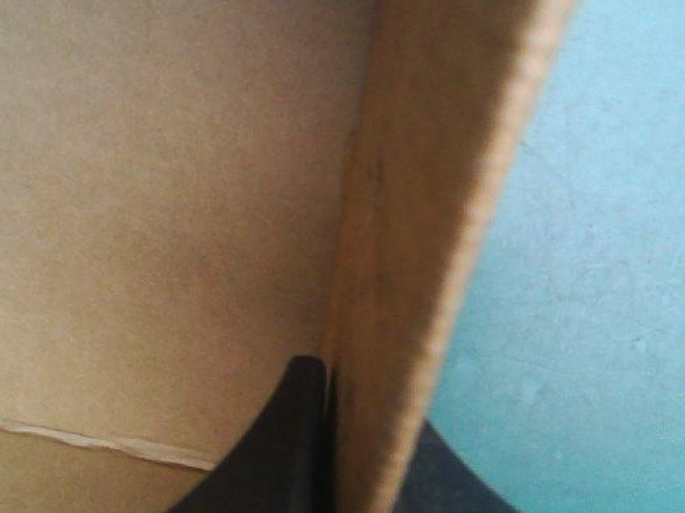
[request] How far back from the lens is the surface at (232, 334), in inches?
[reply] 7.7 in.
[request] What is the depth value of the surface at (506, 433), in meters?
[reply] 0.206 m.
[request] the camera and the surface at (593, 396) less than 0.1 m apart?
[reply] No.
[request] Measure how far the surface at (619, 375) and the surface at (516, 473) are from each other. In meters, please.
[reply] 0.044 m.
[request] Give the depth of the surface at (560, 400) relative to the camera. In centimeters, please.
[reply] 20.3 cm.
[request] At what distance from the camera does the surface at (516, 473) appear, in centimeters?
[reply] 20.8 cm.
